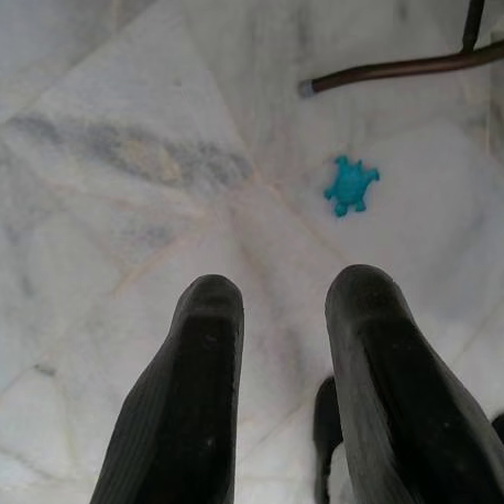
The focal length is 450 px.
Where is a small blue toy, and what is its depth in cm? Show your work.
Location: (350, 183)
Edge pixels: (335, 216), (361, 160)
Span in pixels = √((361 − 335)² + (216 − 160)²) = 62 px
Physical span ≈ 9.4 cm
Distance = focal length × physical span / span in pixels = 450 × 9.4 / 62 = 68.2 cm
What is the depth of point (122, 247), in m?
0.672
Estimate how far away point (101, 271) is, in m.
0.668
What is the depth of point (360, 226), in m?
0.681
